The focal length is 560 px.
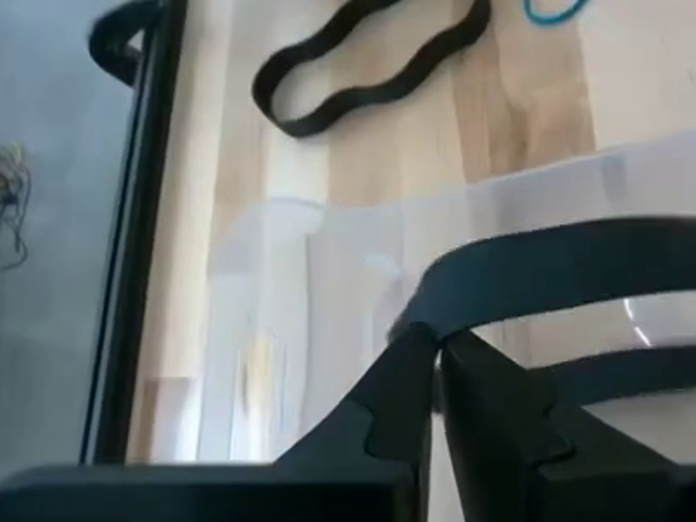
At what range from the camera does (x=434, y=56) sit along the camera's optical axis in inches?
10.40

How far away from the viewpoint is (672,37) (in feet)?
0.667

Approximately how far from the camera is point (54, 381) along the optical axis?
1963 mm

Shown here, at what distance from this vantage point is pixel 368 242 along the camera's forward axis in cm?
26.5

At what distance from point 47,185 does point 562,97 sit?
253.4cm

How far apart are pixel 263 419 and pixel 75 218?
7.048 feet

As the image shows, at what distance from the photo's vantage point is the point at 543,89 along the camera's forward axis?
23.1 cm

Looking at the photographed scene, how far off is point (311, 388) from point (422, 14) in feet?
0.638

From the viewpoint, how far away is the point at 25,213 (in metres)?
2.420

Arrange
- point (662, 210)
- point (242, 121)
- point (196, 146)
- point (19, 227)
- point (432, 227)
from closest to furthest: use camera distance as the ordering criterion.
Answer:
point (662, 210) → point (432, 227) → point (242, 121) → point (196, 146) → point (19, 227)

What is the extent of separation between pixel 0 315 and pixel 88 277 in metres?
0.591

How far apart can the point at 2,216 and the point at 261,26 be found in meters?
2.622

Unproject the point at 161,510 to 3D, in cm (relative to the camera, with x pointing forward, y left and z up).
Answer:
(3.6, 1.2, -1.6)

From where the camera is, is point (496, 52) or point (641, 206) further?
point (496, 52)

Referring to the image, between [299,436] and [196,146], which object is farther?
[196,146]

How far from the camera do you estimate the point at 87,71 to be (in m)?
2.436

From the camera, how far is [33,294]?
2204 millimetres

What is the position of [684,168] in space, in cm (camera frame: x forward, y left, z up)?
(18.9, -12.0, 3.3)

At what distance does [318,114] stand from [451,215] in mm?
97

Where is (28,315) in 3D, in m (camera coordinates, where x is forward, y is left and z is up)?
(2.182, 1.200, -0.204)

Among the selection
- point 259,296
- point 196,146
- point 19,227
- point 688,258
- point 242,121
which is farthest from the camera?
point 19,227

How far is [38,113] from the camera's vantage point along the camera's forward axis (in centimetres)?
259.4
